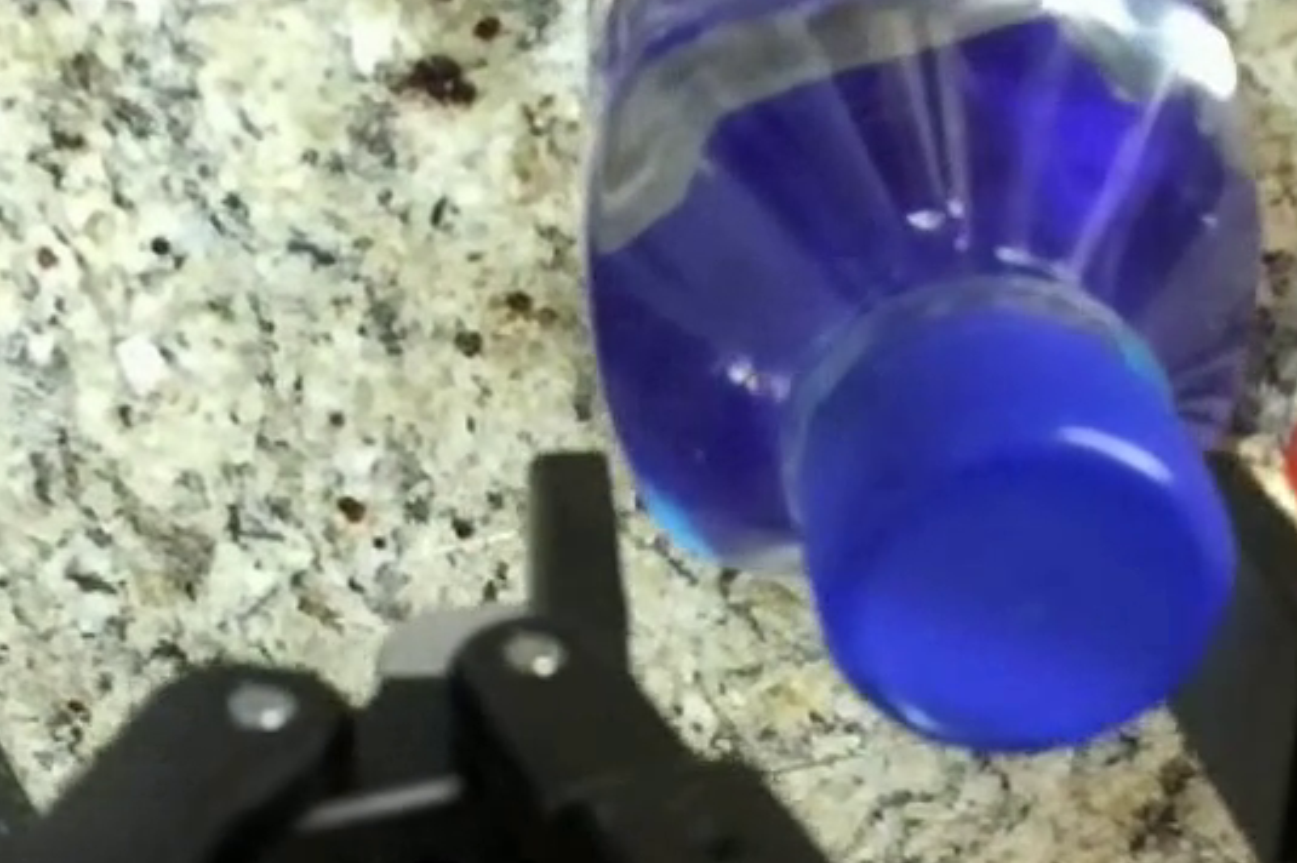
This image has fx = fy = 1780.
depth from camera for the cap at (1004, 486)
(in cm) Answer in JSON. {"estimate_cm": 12.0}
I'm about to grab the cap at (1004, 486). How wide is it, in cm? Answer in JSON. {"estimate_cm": 2.9}
